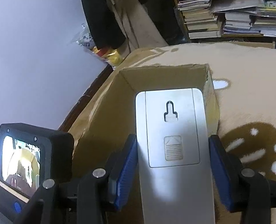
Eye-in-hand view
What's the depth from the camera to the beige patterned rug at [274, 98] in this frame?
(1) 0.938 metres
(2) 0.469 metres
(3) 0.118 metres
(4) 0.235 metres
(4) 0.235 metres
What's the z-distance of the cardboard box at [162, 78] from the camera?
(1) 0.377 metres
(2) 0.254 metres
(2) 0.254 metres
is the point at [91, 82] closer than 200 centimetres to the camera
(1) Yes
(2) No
(1) Yes
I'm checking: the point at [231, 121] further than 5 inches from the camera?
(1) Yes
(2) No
(1) Yes
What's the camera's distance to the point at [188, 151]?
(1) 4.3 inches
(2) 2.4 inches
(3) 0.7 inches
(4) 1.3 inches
(1) 4.3 inches
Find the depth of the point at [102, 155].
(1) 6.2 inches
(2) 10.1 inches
(2) 10.1 inches
